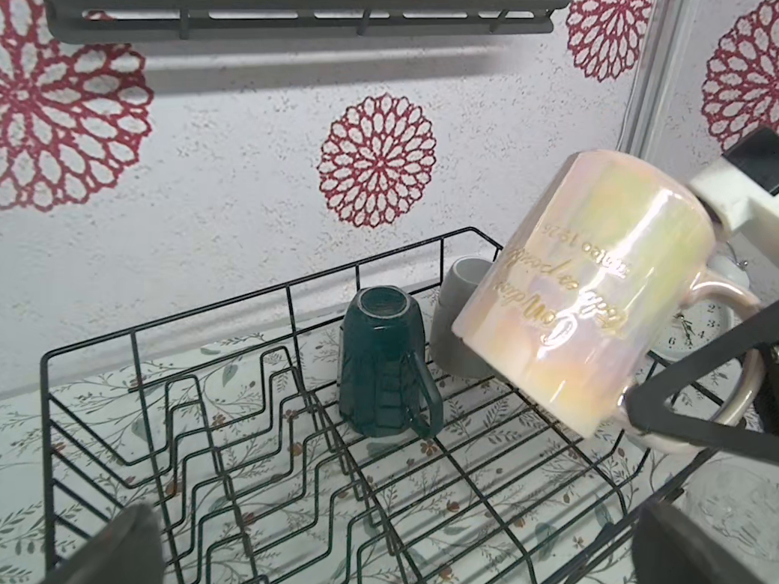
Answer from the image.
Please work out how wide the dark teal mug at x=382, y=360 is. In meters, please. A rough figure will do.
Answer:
0.08 m
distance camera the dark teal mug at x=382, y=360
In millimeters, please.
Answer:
426 mm
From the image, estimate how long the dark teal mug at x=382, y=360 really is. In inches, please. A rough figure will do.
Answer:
5 in
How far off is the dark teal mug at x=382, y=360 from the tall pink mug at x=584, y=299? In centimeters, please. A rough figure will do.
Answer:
26 cm
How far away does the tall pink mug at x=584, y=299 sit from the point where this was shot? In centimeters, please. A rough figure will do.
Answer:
20 cm
